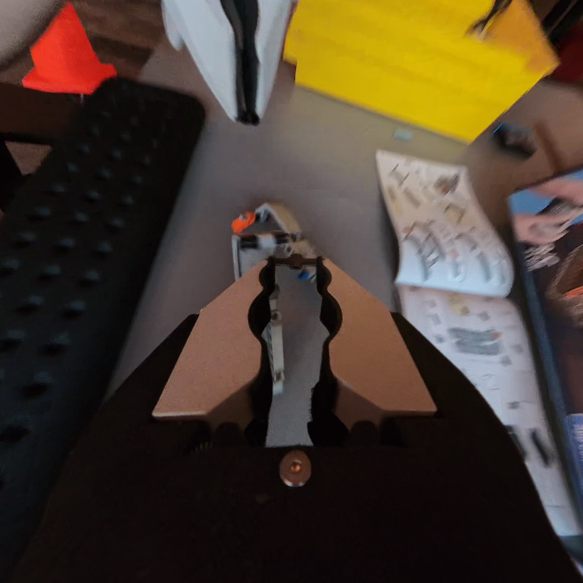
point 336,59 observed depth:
30.6 cm
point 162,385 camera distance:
7.2 cm
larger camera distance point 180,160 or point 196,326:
point 180,160
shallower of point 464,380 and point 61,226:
point 464,380
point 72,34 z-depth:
102.9 cm
